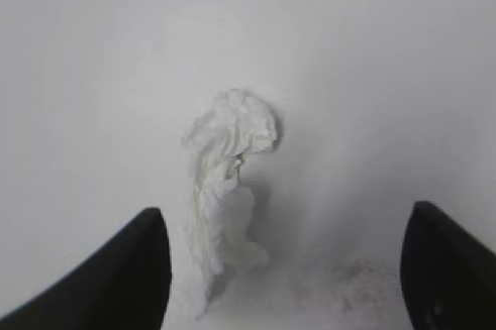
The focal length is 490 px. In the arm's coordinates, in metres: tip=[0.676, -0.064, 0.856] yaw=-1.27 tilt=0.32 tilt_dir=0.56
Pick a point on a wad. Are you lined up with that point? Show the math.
Wad: pixel (224, 181)
Where the gripper would land: (300, 183)
Gap right in the image ≈ -0.030 m
Gap up in the image ≈ 0.002 m
Image right, in the arm's axes = (cos(yaw), sin(yaw)) = (cos(-1.27), sin(-1.27)) = (0.296, -0.955)
Image up, in the arm's axes = (-sin(yaw), cos(yaw)) = (0.955, 0.296)
Move = gap right · image right + gap up · image up = -0.030 · (0.296, -0.955) + 0.002 · (0.955, 0.296) = (-0.007, 0.029) m
Target = tip + move = (0.676, -0.064) + (-0.007, 0.029) = (0.669, -0.035) m
Length of the move = √((-0.007)² + 0.029²) = 0.030 m
Lined up (within 0.02 m)? 0.030 ≥ 0.02, so no
